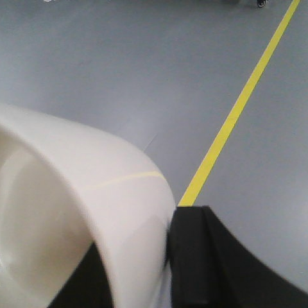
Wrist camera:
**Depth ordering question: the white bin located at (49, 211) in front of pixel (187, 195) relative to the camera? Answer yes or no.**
Yes.

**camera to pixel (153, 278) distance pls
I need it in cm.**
Around 10cm.

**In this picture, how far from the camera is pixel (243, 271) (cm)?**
Around 8cm.

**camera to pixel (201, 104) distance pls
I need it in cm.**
Around 170cm.

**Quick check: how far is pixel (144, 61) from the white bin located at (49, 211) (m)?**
Around 1.97m.

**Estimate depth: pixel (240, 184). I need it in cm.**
Around 134cm.

